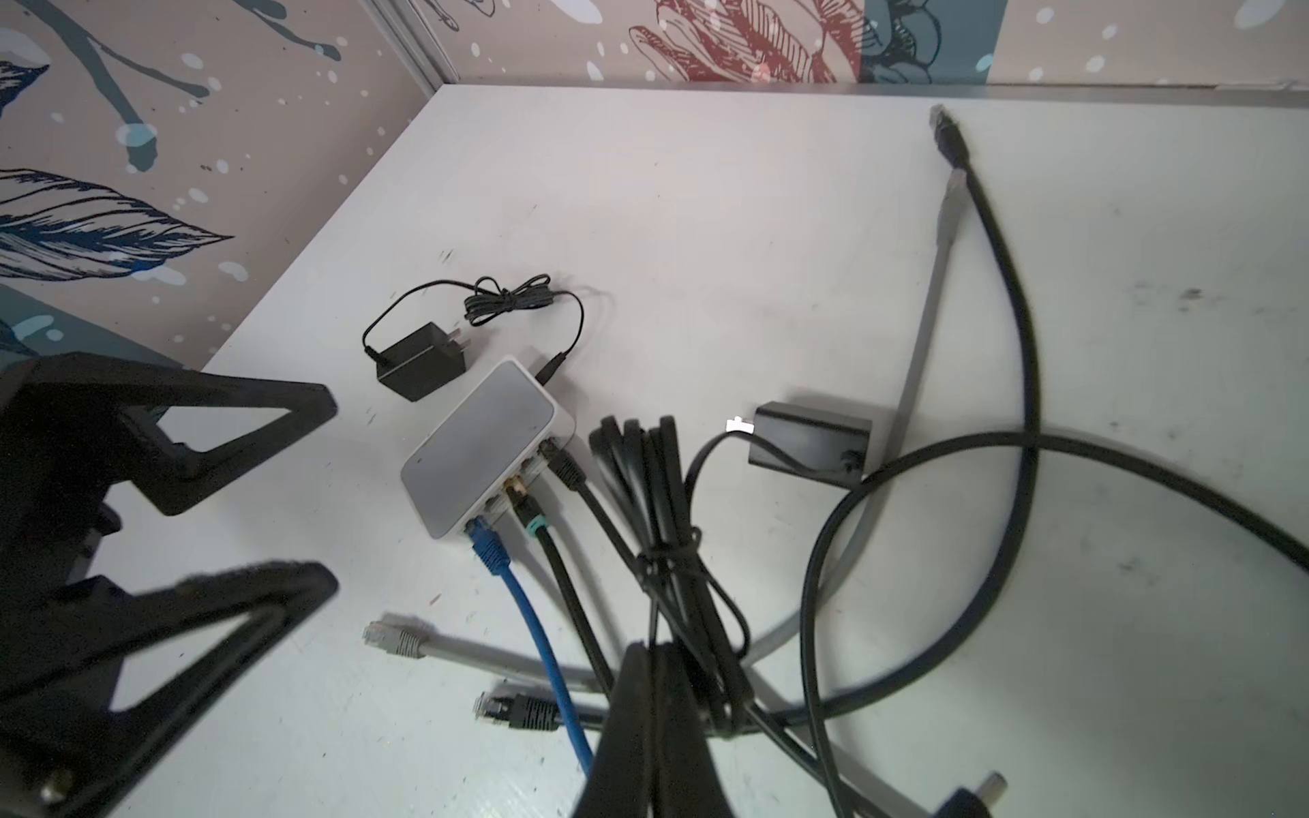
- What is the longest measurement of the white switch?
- The length of the white switch is about 10.4 cm.
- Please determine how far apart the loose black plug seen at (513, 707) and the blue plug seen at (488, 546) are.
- The straight-line distance between the loose black plug seen at (513, 707) and the blue plug seen at (488, 546) is 7.5 cm.
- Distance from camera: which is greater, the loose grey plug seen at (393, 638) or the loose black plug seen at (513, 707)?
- Of the loose grey plug seen at (393, 638) and the loose black plug seen at (513, 707), the one with the larger depth is the loose grey plug.
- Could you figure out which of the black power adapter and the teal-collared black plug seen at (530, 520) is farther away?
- Between the black power adapter and the teal-collared black plug seen at (530, 520), the more distant from the lens is the black power adapter.
